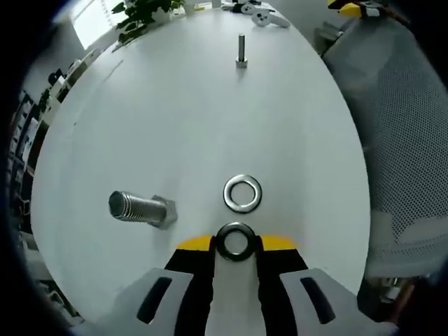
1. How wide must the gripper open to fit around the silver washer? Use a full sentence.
Measured across, the silver washer comes to 0.035m.
